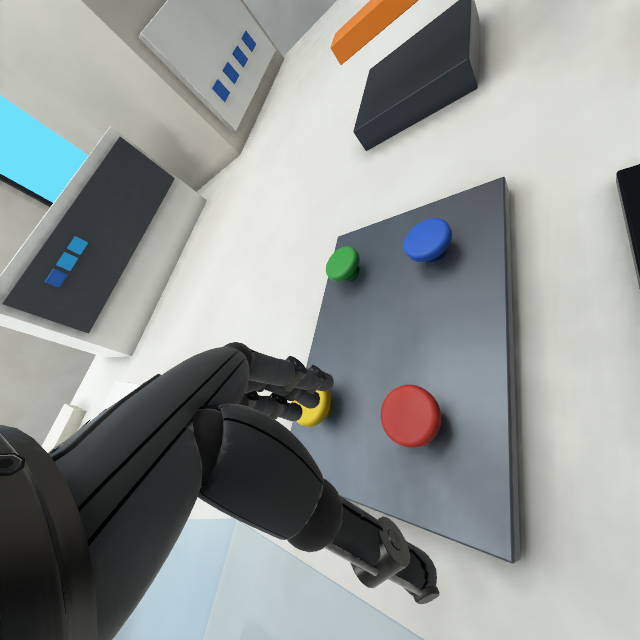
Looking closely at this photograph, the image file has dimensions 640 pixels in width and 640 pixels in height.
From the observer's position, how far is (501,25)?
40.0 cm

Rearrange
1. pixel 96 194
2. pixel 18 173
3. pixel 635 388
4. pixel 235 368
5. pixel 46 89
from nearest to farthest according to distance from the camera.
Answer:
pixel 235 368 → pixel 635 388 → pixel 96 194 → pixel 46 89 → pixel 18 173

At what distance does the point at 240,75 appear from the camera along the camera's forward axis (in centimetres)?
104.4

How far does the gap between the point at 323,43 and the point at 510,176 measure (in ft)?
3.368

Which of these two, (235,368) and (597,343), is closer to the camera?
(235,368)

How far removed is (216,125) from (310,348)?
38.22 inches

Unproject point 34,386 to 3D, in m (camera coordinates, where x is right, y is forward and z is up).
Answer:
(-2.237, 2.292, -0.521)

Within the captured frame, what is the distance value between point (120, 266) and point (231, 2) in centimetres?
103.7

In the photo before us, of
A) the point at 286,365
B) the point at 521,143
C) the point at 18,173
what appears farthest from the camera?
the point at 18,173

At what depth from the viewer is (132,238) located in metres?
0.858

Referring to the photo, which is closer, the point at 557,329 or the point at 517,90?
the point at 557,329

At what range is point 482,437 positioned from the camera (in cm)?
19.6

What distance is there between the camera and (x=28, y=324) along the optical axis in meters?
0.712

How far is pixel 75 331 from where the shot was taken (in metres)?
0.753

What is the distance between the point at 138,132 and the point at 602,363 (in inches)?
54.31

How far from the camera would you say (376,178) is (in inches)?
17.16

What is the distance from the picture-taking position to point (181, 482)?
0.198 feet

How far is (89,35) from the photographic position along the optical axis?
78.9 centimetres

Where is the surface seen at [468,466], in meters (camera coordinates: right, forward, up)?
(0.099, 0.194, -0.097)

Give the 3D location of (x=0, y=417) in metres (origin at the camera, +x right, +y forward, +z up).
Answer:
(-2.343, 2.145, -0.715)

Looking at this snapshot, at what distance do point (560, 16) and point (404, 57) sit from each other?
0.647 feet

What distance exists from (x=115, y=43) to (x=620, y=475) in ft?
4.171

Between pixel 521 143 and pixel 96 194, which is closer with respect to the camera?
pixel 521 143
